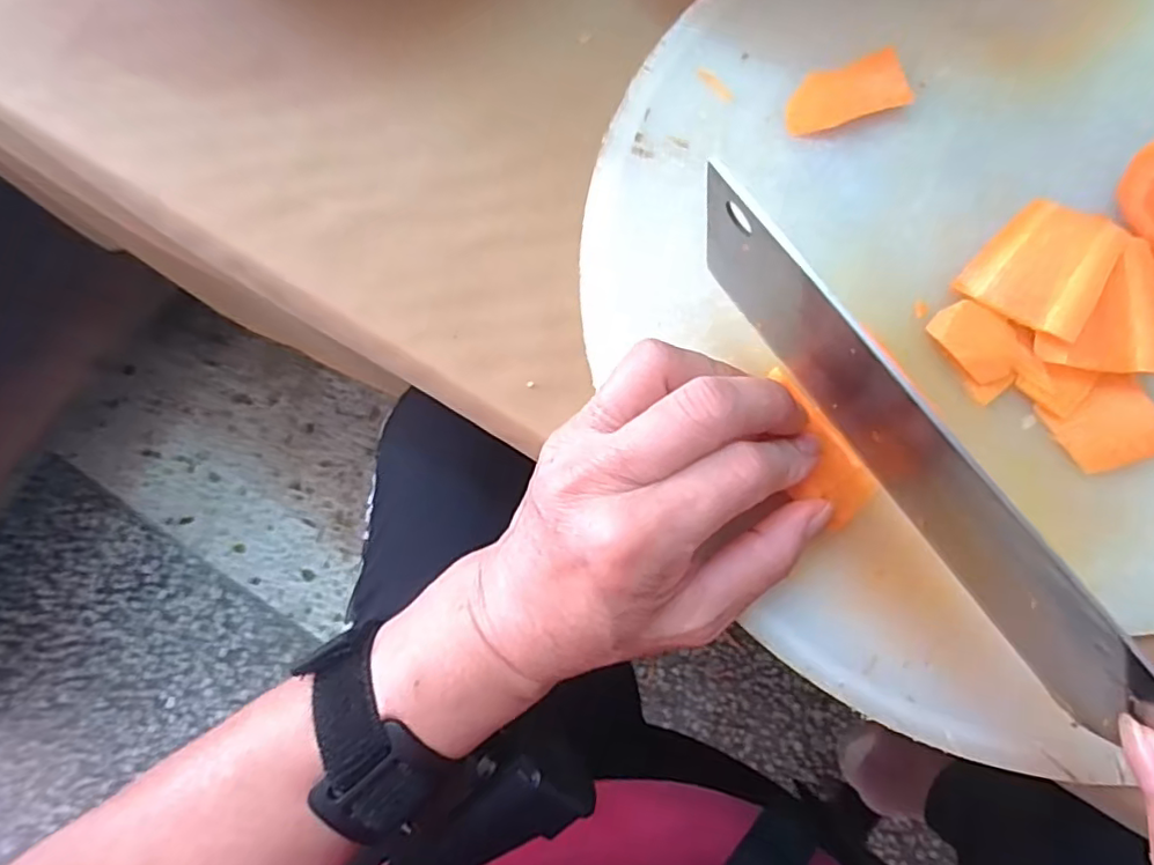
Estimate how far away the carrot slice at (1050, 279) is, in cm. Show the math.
Edge pixels: (982, 247), (1096, 304)
Real span ≈ 4.6 cm
Span in the image = √((1096 - 982)² + (304 - 247)²) = 127 px
Focal length ≈ 660 px
Distance from the camera = focal length · real span / span in the image = 660 · 4.6 / 127 = 23.9 cm
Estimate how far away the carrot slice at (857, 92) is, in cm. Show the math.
Edge pixels: (784, 114), (905, 73)
Real span ≈ 5.0 cm
Span in the image = √((905 - 784)² + (114 - 73)²) = 128 px
Distance from the camera = focal length · real span / span in the image = 660 · 5.0 / 128 = 25.8 cm
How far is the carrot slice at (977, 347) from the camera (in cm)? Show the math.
Edge pixels: (948, 306), (1011, 374)
Real span ≈ 3.3 cm
Span in the image = √((1011 - 948)² + (374 - 306)²) = 93 px
Distance from the camera = focal length · real span / span in the image = 660 · 3.3 / 93 = 23.4 cm
